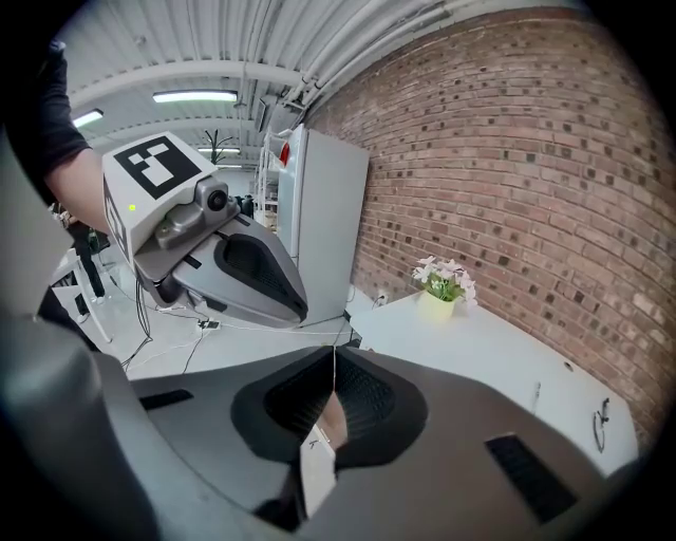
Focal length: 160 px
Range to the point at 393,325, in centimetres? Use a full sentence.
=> The point at 393,325 has a depth from the camera of 47.2 cm.
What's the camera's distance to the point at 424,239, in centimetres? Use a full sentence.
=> The estimated depth of the point at 424,239 from the camera is 89.0 cm.
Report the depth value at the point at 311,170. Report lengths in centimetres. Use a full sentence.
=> The estimated depth of the point at 311,170 from the camera is 92.9 cm.
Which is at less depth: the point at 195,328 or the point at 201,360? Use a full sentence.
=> From the camera's viewpoint, the closer of the point at 195,328 and the point at 201,360 is the point at 201,360.
